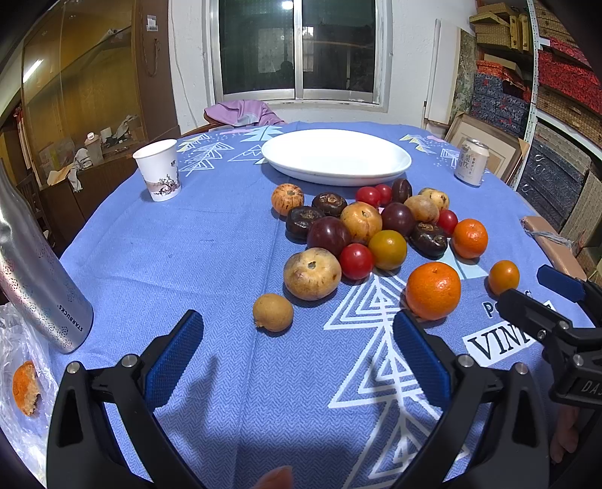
Query: When the small tan fruit near (272, 312) and the paper cup are slid together sideways, which edge of the small tan fruit near (272, 312) makes contact, right or left?
Result: Left.
Query: If someone subtracted the length of the paper cup from the length of the small tan fruit near (272, 312) and got a positive number, did they make an error?
Result: Yes.
Query: Would the orange near (432, 291) be on the right or left hand side of a person facing the camera head-on?
Result: Left.
Query: If a photographer sorted just the paper cup and the orange near (432, 291) into near and far layers, would the paper cup go in the foreground or the background?
Result: The background.
Query: Would a gripper moving from the orange near (432, 291) to the paper cup need to go leftward in the frame?
Result: Yes.
Query: Suppose a depth sensor read the paper cup as exactly as far away as the orange near (432, 291), and the reading for the orange near (432, 291) was accurate. Was the reading for the paper cup too low or too high?
Result: Too low.
